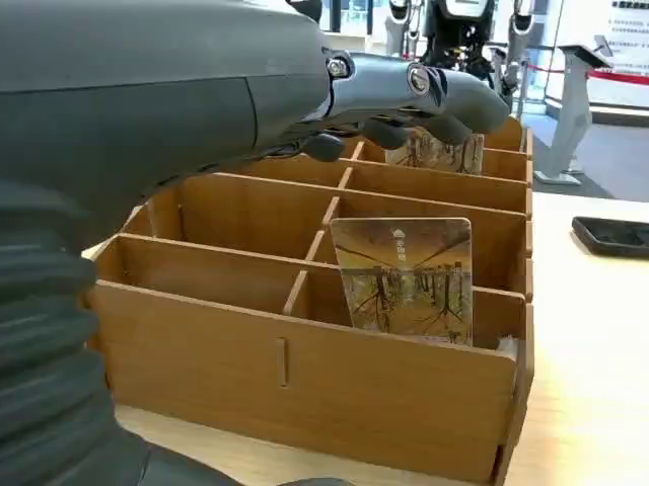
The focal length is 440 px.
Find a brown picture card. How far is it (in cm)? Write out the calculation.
Location: (405, 275)
Edge pixels: (342, 281), (472, 281)
Apparent size = 472 - 342 = 130 px
True size ≈ 5.1 cm
Distance = focal length * true size / apparent size = 440 * 5.1 / 130 = 17.3 cm
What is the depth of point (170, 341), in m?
0.190
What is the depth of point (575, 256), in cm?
41.3
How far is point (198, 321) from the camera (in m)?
0.182
